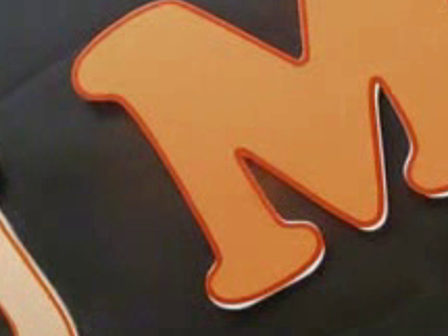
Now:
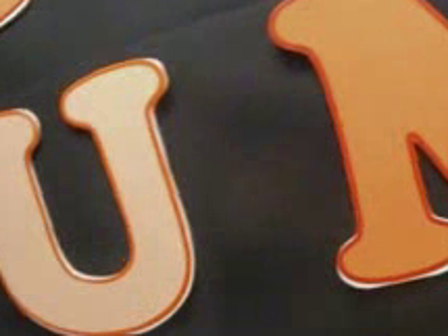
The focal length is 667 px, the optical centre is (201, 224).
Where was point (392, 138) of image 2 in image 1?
[221, 158]
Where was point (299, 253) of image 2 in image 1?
[168, 291]
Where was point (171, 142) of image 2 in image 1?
[16, 220]
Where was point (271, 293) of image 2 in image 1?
[157, 335]
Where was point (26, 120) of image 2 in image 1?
out of view
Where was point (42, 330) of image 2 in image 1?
out of view
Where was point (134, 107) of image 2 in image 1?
out of view
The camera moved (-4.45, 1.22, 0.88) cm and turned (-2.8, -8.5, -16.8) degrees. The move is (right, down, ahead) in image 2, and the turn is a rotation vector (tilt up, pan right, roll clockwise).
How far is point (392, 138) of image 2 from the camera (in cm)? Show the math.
Same point in image 1: (221, 158)
Lens distortion: too large to triangulate
Depth: about 58.0 cm
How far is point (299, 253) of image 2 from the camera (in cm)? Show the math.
Same point in image 1: (168, 291)
Lens distortion: too large to triangulate
Depth: about 63.4 cm
